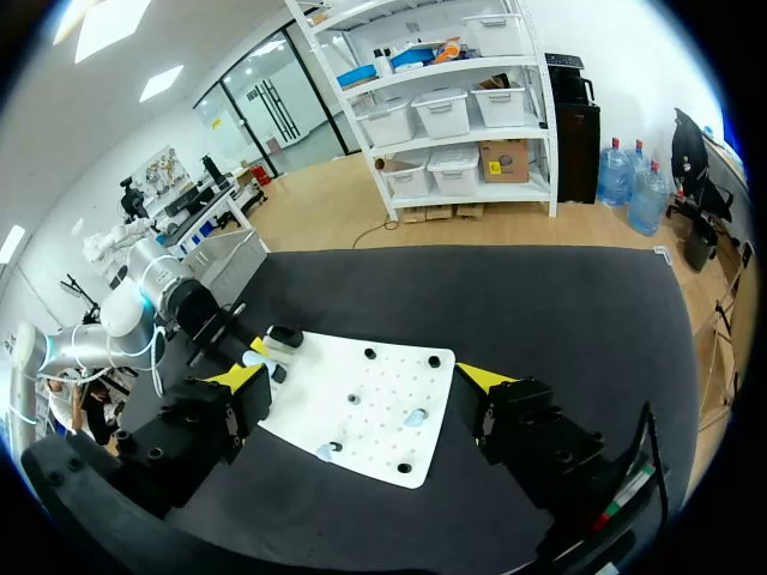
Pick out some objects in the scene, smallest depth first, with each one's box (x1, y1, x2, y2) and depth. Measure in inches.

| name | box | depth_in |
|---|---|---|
| white pegboard | [259, 332, 455, 489] | 10.0 |
| white plastic storage bin | [472, 83, 525, 127] | 37.9 |
| white plastic storage bin | [411, 87, 470, 139] | 41.8 |
| white metal shelf | [370, 113, 549, 157] | 43.5 |
| white plastic storage bin | [357, 97, 415, 146] | 49.0 |
| white metal shelf | [392, 167, 550, 208] | 50.2 |
| brown cardboard box | [479, 140, 529, 183] | 50.8 |
| white plastic storage bin | [427, 145, 481, 196] | 53.0 |
| white plastic storage bin | [382, 150, 434, 198] | 61.4 |
| brown cardboard box | [455, 204, 484, 218] | 61.9 |
| brown cardboard box | [425, 205, 453, 220] | 65.6 |
| brown cardboard box | [400, 207, 427, 223] | 68.8 |

